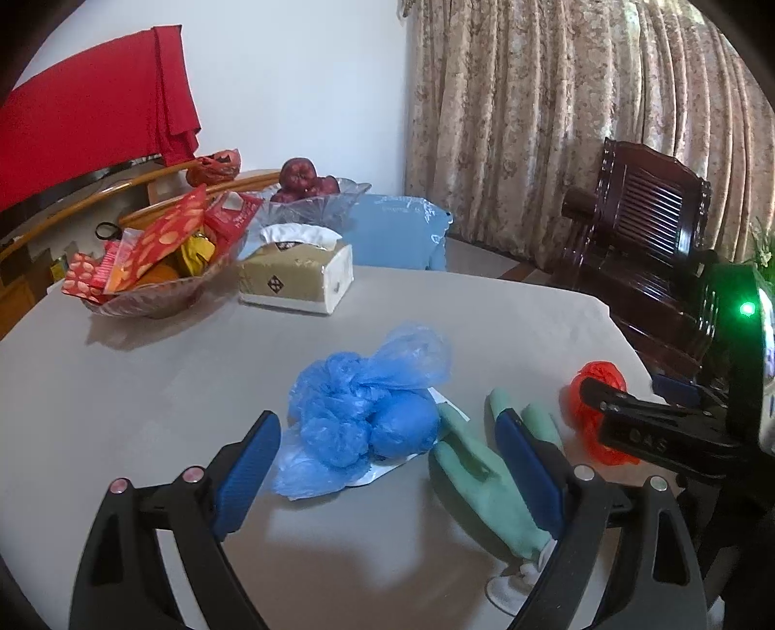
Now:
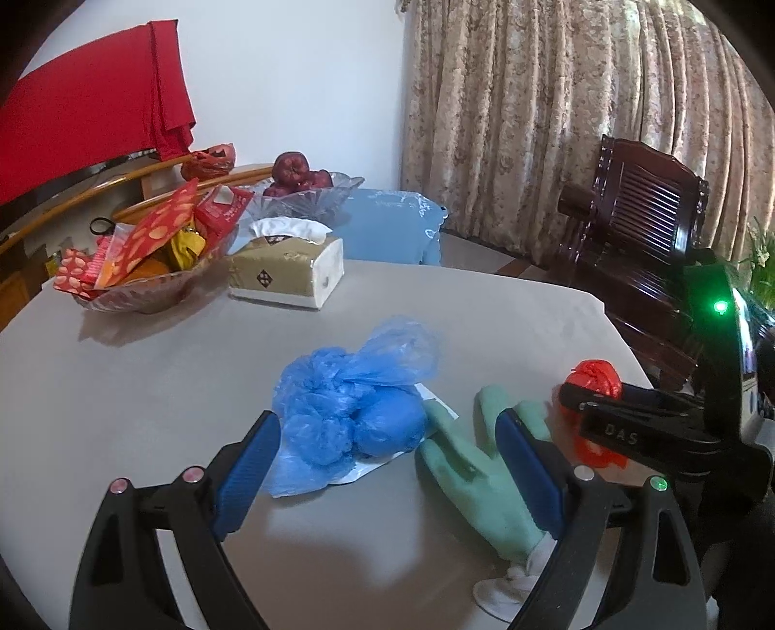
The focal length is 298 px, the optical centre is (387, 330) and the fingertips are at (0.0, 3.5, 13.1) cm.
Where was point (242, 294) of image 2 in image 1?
[252, 300]
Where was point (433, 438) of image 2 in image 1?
[446, 440]
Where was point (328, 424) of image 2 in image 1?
[346, 427]
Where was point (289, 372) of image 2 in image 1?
[304, 377]
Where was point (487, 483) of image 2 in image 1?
[499, 483]
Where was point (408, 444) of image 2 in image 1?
[421, 446]
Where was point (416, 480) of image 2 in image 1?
[429, 481]
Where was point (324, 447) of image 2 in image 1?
[342, 450]
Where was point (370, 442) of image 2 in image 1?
[386, 444]
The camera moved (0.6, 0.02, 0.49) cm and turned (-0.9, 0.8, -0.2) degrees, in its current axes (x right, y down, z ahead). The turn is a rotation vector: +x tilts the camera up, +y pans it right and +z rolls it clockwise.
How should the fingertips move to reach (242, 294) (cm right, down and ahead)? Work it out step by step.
In image 1: (252, 300)
Lens distortion: small
Corrected for the turn = (252, 300) rotated by (0.9, -0.8, 0.2) degrees = (247, 295)
Parallax in x = 247 - 242 = 5 px, too small to triangulate
Estimated depth ~ 30.7 cm
Right of the camera ~ -16.4 cm
Down from the camera ~ -4.0 cm
Offset = (right, down, depth) - fingertips = (-16.4, -4.0, 30.7) - (0.0, 3.5, 13.1) = (-16.4, -7.5, 17.6) cm
Would the fingertips close on that exact spot? no
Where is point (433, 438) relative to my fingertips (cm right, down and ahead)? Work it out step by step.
In image 1: (446, 440)
Lens distortion: small
Corrected for the turn = (446, 440) rotated by (0.9, -0.8, 0.2) degrees = (441, 435)
Parallax in x = 441 - 433 = 8 px, too small to triangulate
Estimated depth ~ 17.3 cm
Right of the camera ~ 2.8 cm
Down from the camera ~ 6.7 cm
Offset = (right, down, depth) - fingertips = (2.8, 6.7, 17.3) - (0.0, 3.5, 13.1) = (2.8, 3.2, 4.2) cm
Would the fingertips close on that exact spot? no
